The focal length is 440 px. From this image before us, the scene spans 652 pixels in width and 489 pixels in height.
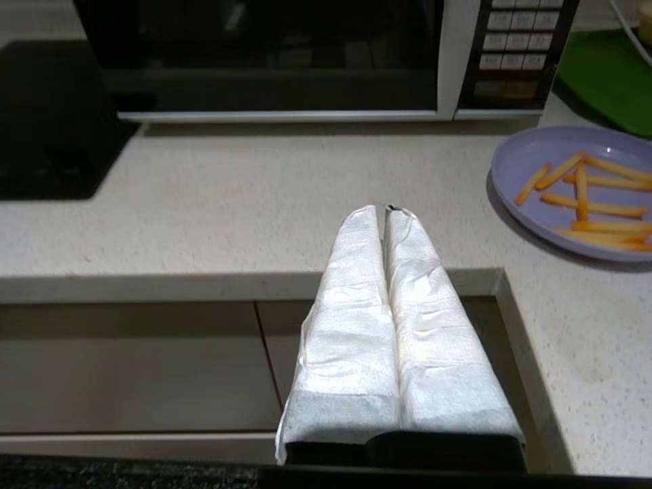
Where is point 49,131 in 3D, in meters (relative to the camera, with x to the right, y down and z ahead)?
(-0.335, -0.137, 0.537)

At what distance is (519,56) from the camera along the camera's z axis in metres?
0.419

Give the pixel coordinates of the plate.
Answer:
[536,214]

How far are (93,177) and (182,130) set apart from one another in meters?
0.112

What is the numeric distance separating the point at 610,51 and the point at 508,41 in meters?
0.343

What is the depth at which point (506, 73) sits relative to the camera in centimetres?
43.2

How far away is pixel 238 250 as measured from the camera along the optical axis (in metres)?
0.377

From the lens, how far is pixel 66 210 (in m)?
0.434

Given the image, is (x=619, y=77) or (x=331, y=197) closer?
(x=331, y=197)

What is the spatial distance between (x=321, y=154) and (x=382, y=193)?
89mm

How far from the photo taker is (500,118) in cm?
46.8

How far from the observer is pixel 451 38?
16.14 inches

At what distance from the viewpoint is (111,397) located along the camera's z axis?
0.557 m

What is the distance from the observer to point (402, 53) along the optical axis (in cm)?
43.8

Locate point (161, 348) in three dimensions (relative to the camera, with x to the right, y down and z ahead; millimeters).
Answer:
(-174, 110, 469)

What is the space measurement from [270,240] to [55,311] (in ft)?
0.716

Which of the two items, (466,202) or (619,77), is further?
(619,77)
